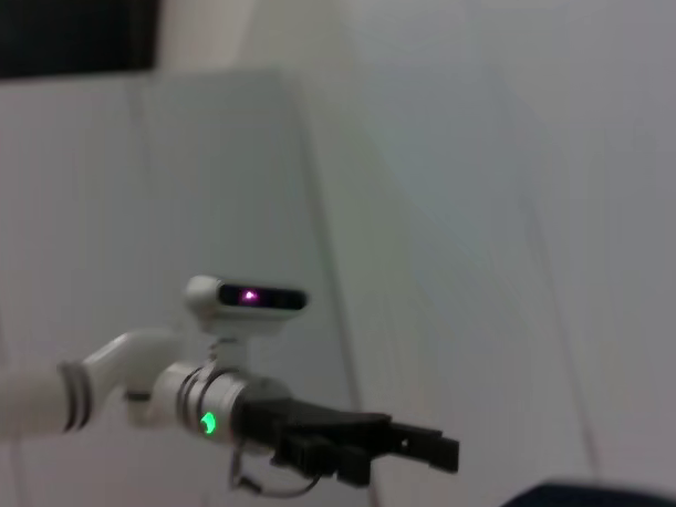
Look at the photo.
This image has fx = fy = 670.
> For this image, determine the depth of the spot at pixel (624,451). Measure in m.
0.706 metres.
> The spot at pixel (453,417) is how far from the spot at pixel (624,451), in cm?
36.2 centimetres.
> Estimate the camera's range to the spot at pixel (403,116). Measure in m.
1.038 metres.
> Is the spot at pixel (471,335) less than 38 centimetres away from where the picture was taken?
No.
